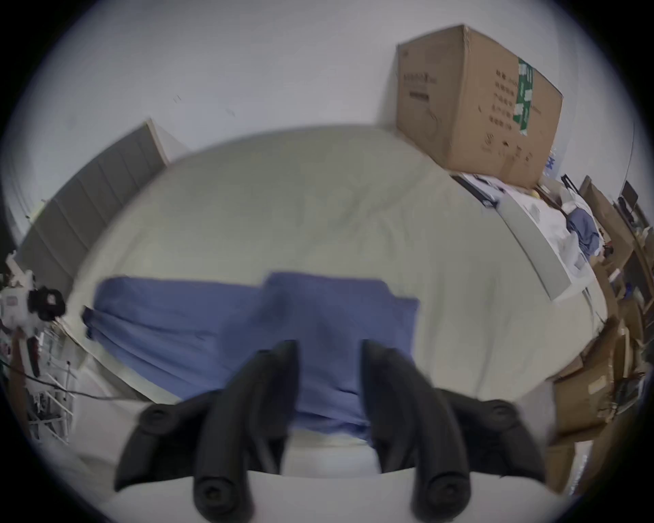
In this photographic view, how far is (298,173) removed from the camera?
0.514m

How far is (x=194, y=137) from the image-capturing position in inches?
33.66

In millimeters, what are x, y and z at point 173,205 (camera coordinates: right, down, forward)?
(-518, -190, 508)

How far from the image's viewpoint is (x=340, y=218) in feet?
1.194

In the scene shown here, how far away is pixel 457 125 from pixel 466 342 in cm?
58.1

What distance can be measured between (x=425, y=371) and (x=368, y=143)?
2.602ft

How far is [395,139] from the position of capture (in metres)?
0.733

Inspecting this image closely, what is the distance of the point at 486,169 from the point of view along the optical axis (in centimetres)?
46.9

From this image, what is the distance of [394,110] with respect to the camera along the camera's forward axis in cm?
81.0

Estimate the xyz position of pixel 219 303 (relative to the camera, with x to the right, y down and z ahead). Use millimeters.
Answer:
(-156, 60, 252)

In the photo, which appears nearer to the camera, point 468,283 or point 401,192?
point 468,283

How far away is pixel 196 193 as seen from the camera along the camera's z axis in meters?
0.528

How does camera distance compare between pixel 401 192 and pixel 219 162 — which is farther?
pixel 219 162

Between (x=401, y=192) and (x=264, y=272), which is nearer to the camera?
(x=264, y=272)

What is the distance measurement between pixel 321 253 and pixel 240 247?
0.503 ft

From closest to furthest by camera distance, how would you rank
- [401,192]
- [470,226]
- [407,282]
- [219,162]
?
[407,282]
[470,226]
[401,192]
[219,162]

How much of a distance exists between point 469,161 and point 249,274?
708mm

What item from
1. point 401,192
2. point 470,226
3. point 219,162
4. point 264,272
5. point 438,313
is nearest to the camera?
point 438,313

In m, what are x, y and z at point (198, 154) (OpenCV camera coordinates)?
(-0.823, -0.694, 0.945)

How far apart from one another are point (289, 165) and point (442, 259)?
518mm

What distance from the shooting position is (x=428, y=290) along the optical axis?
0.824 ft

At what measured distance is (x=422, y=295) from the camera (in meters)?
0.247

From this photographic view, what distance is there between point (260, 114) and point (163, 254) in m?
0.923
